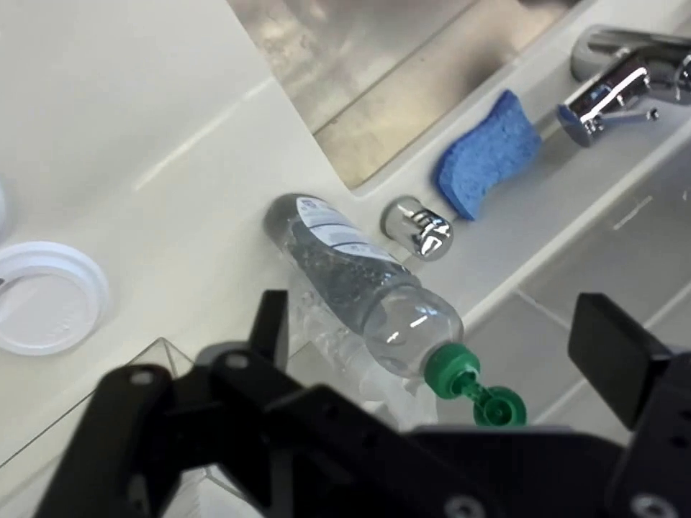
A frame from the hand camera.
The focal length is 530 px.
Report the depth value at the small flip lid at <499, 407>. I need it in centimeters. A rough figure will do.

29 cm

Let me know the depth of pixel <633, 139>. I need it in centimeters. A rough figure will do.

49 cm

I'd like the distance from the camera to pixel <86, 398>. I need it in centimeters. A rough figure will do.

44 cm

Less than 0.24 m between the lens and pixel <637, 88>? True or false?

false

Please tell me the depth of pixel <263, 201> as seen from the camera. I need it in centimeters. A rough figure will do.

43 cm

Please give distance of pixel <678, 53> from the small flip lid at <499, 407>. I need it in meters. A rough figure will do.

0.34 m

